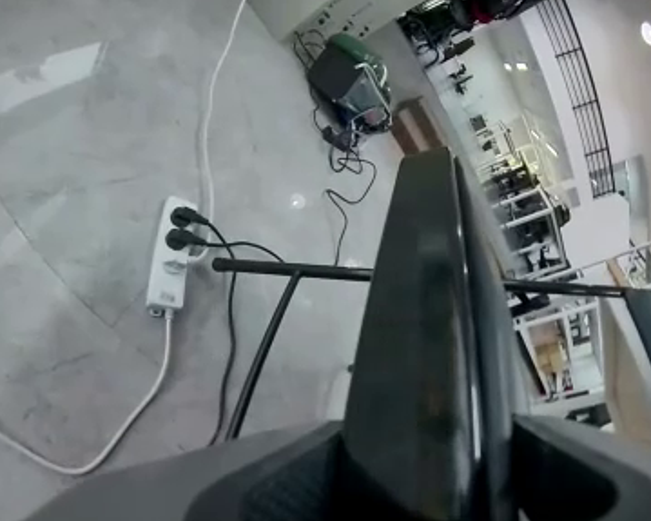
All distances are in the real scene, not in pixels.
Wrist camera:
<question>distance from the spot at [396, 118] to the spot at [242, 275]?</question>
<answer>56.4 in</answer>
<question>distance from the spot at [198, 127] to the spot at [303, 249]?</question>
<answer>15.1 in</answer>
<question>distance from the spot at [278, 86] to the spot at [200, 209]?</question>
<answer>23.1 in</answer>
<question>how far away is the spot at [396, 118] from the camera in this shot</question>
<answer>61.4 in</answer>
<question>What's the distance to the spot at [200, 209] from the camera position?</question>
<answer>22.4 in</answer>
